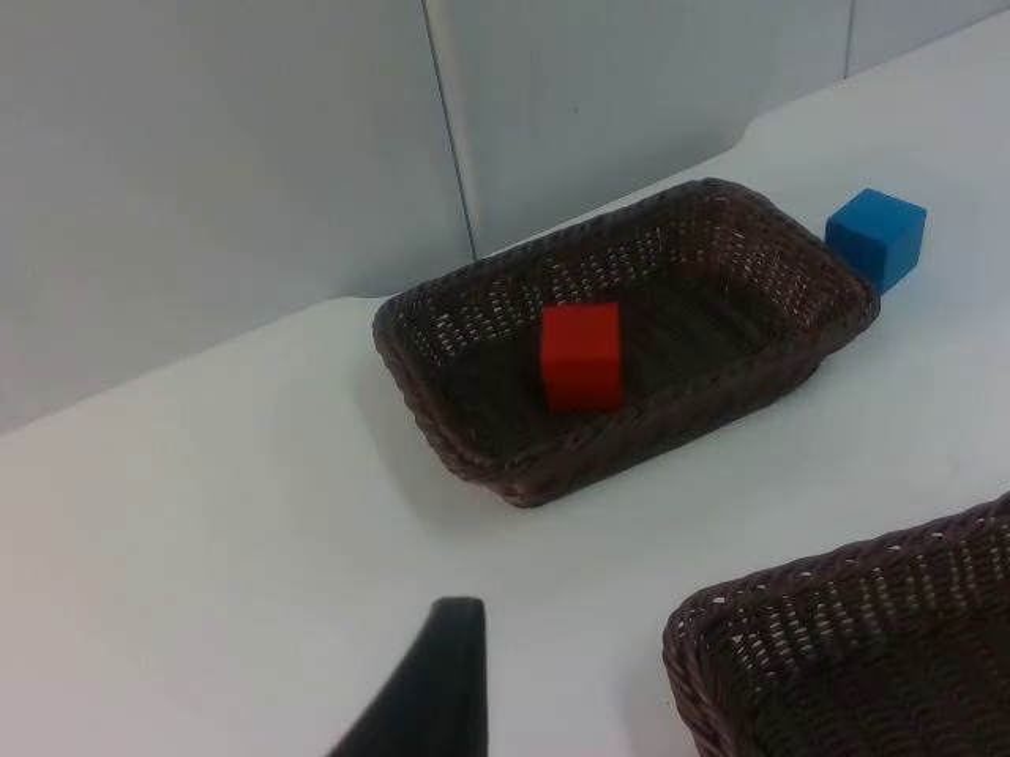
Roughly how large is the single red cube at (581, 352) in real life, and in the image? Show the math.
Actual size ≈ 7.0 cm
Edge pixels: (581, 303), (581, 410)
Size in the image = 410 - 303 = 107 px
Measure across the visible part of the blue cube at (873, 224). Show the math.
Actual size ≈ 6.9 cm
Edge pixels: (849, 201), (916, 266)
Size in the image = √((916 - 849)² + (266 - 201)²) = 93 px
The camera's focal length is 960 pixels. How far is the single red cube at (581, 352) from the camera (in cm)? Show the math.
Depth = focal length × actual size / size in the image = 960 × 7.0 / 107 = 62.8 cm
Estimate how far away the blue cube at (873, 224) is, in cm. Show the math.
Depth = focal length × actual size / size in the image = 960 × 6.9 / 93 = 71.2 cm
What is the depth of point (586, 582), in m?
0.562
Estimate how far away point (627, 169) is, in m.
0.862
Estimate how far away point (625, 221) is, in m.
0.695
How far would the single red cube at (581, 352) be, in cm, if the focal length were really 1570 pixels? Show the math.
Depth = focal length × actual size / size in the image = 1570 × 7.0 / 107 = 102.7 cm
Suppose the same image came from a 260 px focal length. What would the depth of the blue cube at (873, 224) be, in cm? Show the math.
Depth = focal length × actual size / size in the image = 260 × 6.9 / 93 = 19.3 cm
